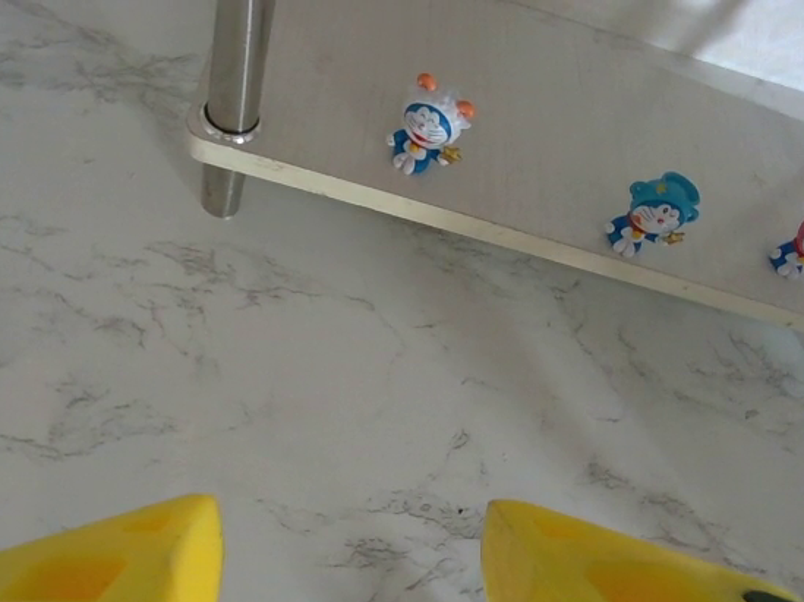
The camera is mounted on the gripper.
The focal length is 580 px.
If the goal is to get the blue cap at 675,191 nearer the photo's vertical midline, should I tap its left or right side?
Right
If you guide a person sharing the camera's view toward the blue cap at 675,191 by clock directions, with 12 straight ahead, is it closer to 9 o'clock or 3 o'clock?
3 o'clock
